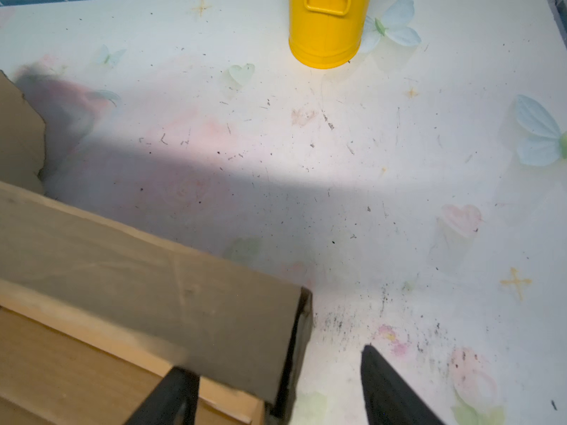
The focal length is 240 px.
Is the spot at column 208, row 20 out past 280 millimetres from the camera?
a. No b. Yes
b
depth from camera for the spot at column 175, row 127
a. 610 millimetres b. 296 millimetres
b
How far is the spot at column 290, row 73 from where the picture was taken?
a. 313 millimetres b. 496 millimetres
a
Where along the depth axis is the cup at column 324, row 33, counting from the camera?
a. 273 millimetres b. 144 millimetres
a
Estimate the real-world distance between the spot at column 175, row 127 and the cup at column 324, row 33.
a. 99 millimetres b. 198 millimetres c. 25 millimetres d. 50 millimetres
b
